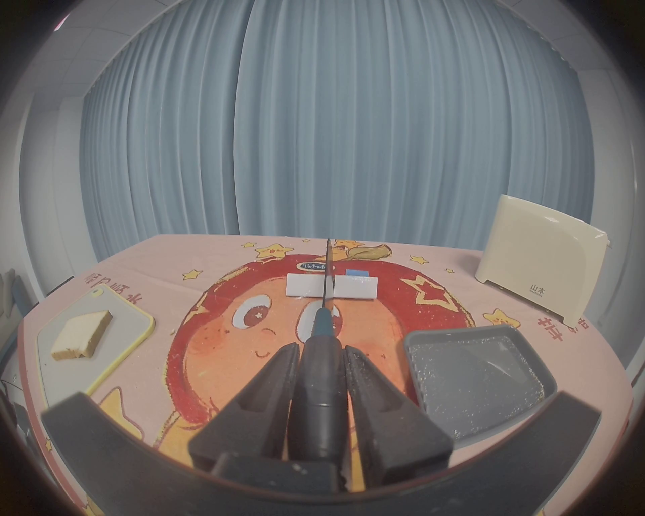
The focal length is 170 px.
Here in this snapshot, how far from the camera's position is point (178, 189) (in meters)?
0.956

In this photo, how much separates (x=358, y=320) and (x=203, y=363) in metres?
0.162

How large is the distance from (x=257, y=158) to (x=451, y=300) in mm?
1023

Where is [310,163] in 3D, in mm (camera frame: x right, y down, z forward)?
(-61, -478, 820)

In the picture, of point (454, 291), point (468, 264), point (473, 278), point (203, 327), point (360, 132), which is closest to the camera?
point (203, 327)

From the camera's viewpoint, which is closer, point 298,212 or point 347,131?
point 347,131

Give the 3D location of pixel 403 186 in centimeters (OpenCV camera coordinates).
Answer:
(42.6, -36.9, 82.1)

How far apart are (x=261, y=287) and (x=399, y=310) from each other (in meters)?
0.187

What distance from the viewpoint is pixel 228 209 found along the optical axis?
0.936 meters

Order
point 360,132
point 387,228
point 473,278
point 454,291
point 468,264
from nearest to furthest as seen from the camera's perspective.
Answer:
point 454,291, point 473,278, point 468,264, point 360,132, point 387,228

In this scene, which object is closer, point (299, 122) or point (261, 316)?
point (261, 316)

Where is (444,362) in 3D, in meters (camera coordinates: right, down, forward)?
(0.105, 0.091, 0.117)

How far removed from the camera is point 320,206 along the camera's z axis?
908 millimetres

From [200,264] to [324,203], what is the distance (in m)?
0.720

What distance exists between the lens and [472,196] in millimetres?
761

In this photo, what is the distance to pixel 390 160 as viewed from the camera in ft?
2.492

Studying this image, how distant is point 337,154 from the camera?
2.639 feet

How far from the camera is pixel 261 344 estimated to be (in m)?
0.152

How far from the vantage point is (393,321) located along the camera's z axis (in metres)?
0.182

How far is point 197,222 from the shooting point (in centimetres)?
103.6

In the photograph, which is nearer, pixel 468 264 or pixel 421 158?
pixel 468 264

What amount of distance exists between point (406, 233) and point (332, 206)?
1.456 ft

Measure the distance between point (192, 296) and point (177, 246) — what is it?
288 mm
